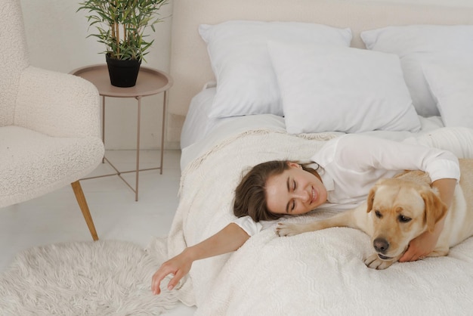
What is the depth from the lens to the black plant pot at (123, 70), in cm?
244.9
